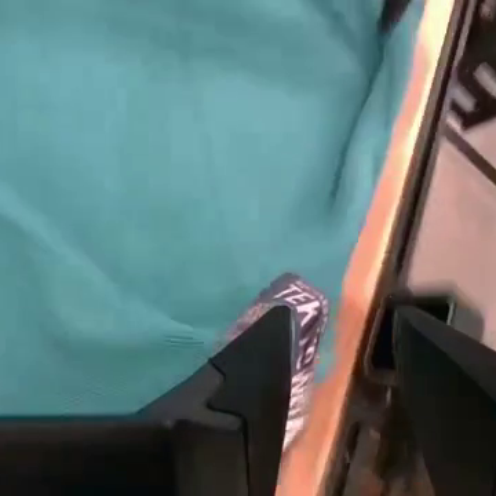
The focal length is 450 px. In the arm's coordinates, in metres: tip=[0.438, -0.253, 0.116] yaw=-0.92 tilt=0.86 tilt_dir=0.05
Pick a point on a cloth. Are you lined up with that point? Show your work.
Cloth: at (124, 146)
Where the gripper would land, going straight down: (188, 364)
Gap right in the picture: about -0.042 m
Gap up in the picture: about 0.098 m
Picture right, in the arm's axes = (cos(yaw), sin(yaw)) = (cos(-0.92), sin(-0.92)) = (0.606, -0.796)
Picture up, in the arm's axes = (-sin(yaw), cos(yaw)) = (0.796, 0.606)
Move = gap right * picture right + gap up * picture up = -0.042 * (0.606, -0.796) + 0.098 * (0.796, 0.606) = (0.053, 0.093) m
Goal = tip + move = (0.438, -0.253) + (0.053, 0.093) = (0.491, -0.160) m
Distance to move = sqrt(0.053^2 + 0.093^2) = 0.107 m
Lined up (within 0.02 m)? 0.107 >= 0.02, so no
